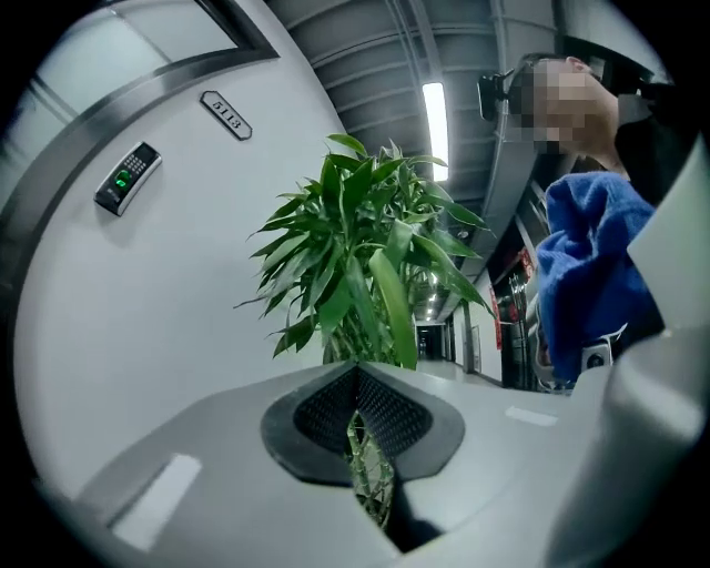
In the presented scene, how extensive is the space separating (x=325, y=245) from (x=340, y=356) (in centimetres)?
29.2

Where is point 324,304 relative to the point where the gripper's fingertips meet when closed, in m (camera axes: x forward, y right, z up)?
(0.147, -0.053, 0.018)

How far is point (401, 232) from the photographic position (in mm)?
243

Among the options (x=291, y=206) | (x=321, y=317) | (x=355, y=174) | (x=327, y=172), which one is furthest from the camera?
(x=291, y=206)

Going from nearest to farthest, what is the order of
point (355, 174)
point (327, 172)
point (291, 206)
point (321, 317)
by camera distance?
point (321, 317), point (355, 174), point (327, 172), point (291, 206)

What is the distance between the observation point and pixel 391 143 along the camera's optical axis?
1.71 m

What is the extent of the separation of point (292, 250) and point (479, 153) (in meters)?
2.68

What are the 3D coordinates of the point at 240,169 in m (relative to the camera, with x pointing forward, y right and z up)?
(0.463, -0.404, 0.403)

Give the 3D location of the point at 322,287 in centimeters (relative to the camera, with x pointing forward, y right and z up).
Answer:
(26.3, -5.0, -0.9)

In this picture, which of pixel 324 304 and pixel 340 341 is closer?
pixel 324 304

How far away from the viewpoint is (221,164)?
0.40 metres

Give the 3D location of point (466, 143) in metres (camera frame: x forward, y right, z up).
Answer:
(1.485, 1.398, 1.719)

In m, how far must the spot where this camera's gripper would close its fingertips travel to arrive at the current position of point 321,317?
0.14

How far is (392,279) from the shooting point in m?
0.24

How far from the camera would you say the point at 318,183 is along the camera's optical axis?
39.4cm

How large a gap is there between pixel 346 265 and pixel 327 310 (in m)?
0.09

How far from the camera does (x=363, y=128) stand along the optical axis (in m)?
1.55

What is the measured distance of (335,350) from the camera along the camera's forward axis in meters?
0.43

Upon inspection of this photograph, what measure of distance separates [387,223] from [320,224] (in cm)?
16.9

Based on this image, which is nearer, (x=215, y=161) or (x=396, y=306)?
(x=396, y=306)

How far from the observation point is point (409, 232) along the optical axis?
24.3 cm

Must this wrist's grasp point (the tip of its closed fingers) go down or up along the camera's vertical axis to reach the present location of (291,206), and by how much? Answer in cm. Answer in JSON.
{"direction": "up", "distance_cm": 28.4}

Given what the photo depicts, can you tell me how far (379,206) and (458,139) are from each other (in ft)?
7.37

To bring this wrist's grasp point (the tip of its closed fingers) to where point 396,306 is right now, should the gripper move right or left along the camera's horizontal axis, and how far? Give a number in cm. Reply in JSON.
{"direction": "right", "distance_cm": 5.4}

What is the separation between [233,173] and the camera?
1.451 ft

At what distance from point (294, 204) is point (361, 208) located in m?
0.22
